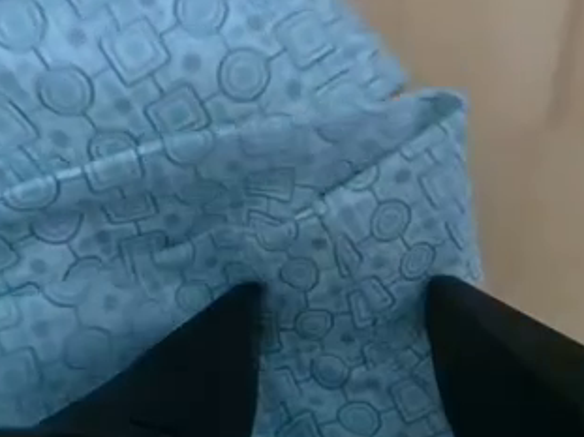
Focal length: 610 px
Guess how far point (15,396) is from the lens. Report lengths in cm. Return JSON. -> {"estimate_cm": 9.9}
Tell me if point (139,175) is nearer to the camera than 5 centimeters. Return JSON. -> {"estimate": false}
what is distance between point (91,120) and point (15,396)
Report lengths in cm. Return JSON. -> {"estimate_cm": 4.7}
quick q: point (276,10) under 5 centimeters from the cam? Return JSON. -> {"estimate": false}
what depth is point (286,276) at
Report lengths in cm. Return JSON. -> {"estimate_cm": 10.3}
Given point (91,120) and point (543,304), return the one farther from the camera. Return JSON. -> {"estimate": "point (543,304)"}
Point (427,158) — depth, in cm? Return JSON. -> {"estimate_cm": 10.4}
